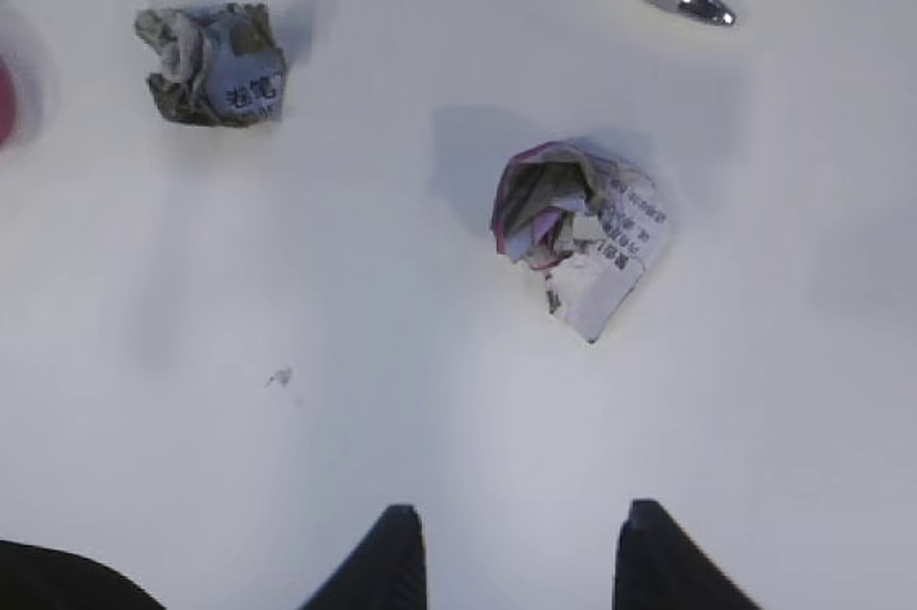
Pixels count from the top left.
On which side, left or right, of the fingers is the small paper wad at (578, 214)? Answer: Right.
For pointing straight at the small paper wad at (578, 214), is the needed shift up or down in the camera frame? Answer: Up.
find the forward offset of the small paper wad at (578, 214) from the fingertips along the gripper's pointing direction
(in centimeters) No need to be exact. Don't use digits. Answer: Ten centimetres.
